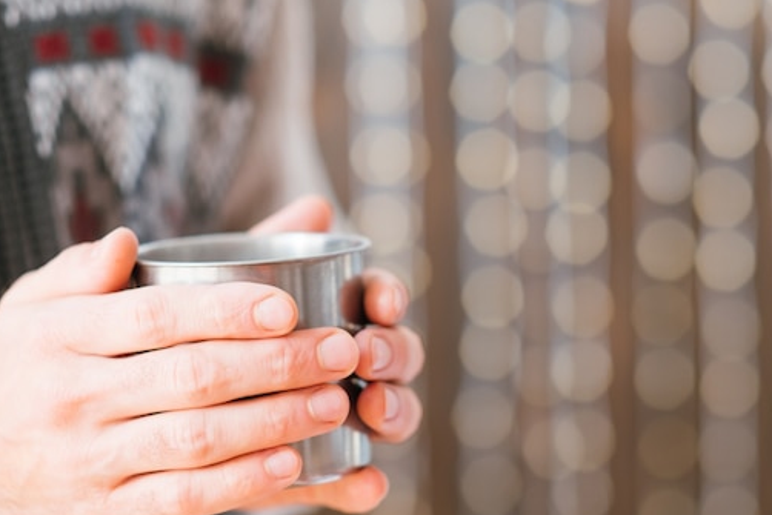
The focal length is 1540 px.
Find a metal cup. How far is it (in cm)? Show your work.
Pixel: (314, 300)
Endpoints: (231, 235), (369, 457)
Apparent size = √((369 − 231)² + (457 − 235)²) = 261 px
Physical size ≈ 8.6 cm
Distance from the camera = focal length × physical size / apparent size = 1540 × 8.6 / 261 = 50.7 cm
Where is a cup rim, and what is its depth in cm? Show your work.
Pixel: (245, 239)
Endpoints: (137, 257), (368, 242)
Apparent size = √((368 − 137)² + (257 − 242)²) = 231 px
Physical size ≈ 8.2 cm
Distance from the camera = focal length × physical size / apparent size = 1540 × 8.2 / 231 = 54.7 cm
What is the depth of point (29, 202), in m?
0.630
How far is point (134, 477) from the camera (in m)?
0.492
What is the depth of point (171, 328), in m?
0.474
